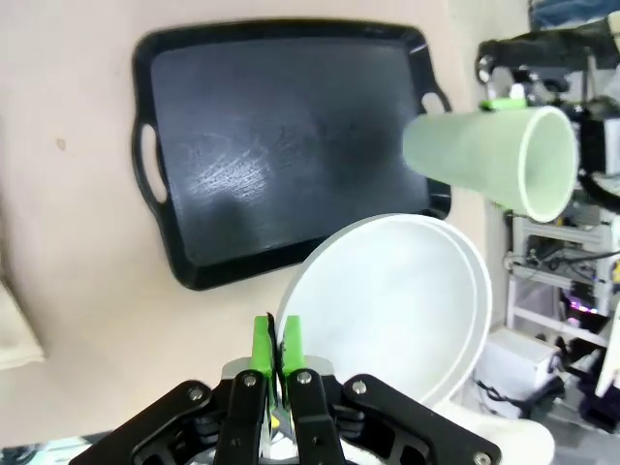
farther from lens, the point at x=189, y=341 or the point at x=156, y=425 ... The point at x=189, y=341.
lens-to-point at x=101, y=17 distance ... 29.6 centimetres.
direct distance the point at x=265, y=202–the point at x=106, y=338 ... 25.2 centimetres.
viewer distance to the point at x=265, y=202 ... 40.7 centimetres.
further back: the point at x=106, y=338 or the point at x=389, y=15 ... The point at x=389, y=15.
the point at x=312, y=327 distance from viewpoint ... 17.4 centimetres.
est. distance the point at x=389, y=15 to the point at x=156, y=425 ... 54.1 centimetres.
